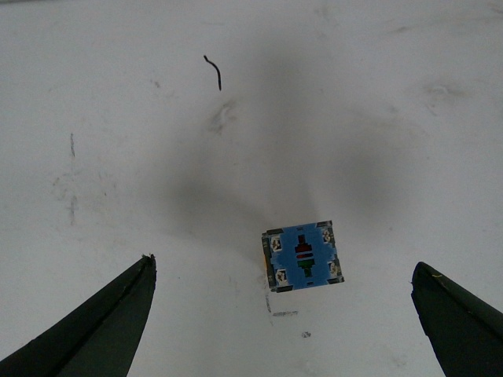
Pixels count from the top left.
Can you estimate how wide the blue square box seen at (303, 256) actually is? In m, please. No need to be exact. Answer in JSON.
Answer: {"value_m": 0.03}
